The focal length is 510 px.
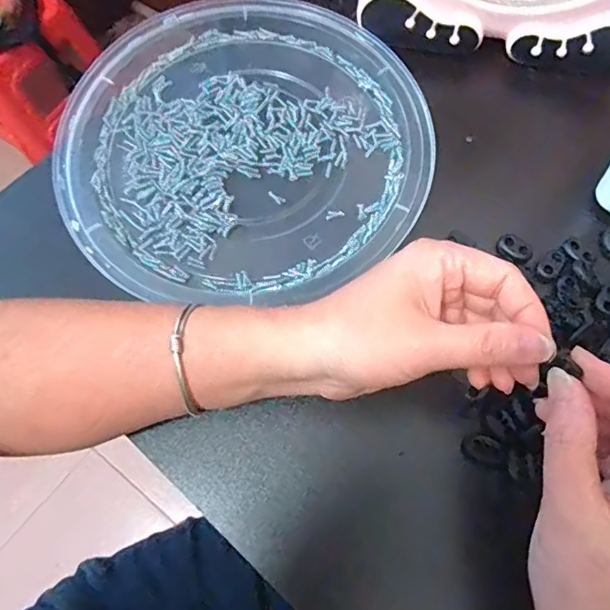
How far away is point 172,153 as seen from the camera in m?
0.345

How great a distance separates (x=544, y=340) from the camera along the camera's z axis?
0.673 feet

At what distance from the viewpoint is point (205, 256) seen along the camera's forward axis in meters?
0.325

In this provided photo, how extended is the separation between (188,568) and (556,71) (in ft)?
1.555

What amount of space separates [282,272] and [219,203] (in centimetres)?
6.4

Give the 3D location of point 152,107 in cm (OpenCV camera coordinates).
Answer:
(-10.4, -13.7, 35.8)

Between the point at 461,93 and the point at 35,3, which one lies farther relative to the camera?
the point at 35,3

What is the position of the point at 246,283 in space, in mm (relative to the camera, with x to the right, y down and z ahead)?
(-34, -14, 316)

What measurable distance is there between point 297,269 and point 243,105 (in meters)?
0.130

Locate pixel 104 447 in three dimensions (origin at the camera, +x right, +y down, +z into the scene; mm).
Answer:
(-405, 287, 1111)

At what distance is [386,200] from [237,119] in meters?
0.119

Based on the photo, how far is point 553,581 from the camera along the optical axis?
19.2 cm

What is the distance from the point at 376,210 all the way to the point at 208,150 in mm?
121

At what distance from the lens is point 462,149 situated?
401mm

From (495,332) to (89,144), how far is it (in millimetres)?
290

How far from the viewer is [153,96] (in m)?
0.361

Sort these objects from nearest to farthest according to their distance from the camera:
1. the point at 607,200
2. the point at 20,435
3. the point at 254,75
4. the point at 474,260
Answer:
1. the point at 474,260
2. the point at 20,435
3. the point at 607,200
4. the point at 254,75

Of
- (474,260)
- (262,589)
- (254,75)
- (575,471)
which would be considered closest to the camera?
(575,471)

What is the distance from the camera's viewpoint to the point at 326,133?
1.138 ft

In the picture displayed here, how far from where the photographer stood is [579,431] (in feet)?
0.633

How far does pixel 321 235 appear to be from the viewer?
1.066ft

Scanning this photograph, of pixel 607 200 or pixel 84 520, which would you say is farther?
pixel 84 520

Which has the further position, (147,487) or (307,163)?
(147,487)
